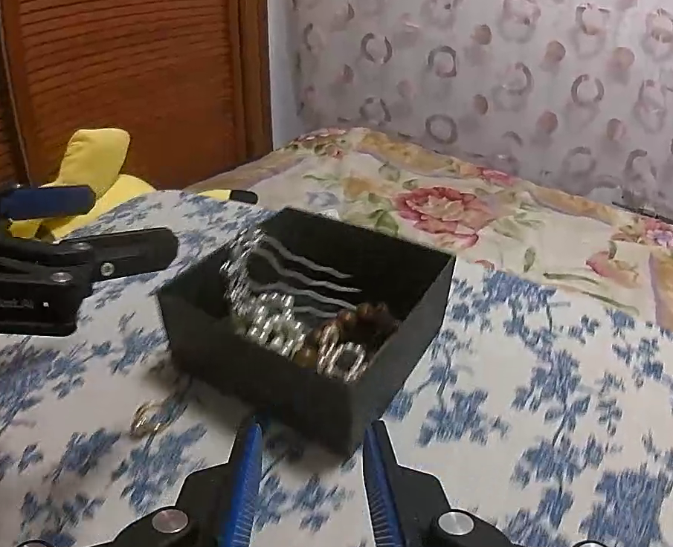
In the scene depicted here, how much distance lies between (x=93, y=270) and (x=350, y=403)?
0.117 m

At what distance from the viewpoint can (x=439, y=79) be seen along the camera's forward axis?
75.52 inches

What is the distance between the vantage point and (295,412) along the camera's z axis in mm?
218

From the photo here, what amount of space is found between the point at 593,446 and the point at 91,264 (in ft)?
0.868

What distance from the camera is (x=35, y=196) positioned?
0.696ft

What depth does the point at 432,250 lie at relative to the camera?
27.8cm

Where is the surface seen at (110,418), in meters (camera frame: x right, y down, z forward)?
(-0.131, 0.082, 0.232)

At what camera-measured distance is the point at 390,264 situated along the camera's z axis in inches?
11.69

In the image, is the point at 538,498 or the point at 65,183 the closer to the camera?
the point at 538,498

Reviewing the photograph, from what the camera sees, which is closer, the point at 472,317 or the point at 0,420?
the point at 0,420

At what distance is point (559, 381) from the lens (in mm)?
261

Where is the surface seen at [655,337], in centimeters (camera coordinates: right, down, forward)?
(25.3, 4.2, 29.6)

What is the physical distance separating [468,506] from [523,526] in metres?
0.030

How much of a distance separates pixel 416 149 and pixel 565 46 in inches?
36.66

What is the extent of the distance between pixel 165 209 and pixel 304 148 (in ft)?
3.162

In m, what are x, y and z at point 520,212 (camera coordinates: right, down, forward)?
(0.485, -0.167, 1.136)

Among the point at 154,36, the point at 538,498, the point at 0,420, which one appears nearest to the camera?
the point at 538,498

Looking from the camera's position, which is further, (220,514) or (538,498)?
(538,498)

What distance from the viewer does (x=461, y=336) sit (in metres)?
0.298

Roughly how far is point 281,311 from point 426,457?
12.9 cm

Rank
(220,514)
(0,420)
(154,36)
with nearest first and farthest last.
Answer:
(220,514) → (0,420) → (154,36)

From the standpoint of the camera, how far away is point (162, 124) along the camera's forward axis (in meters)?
1.077

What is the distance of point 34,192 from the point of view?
0.212 m
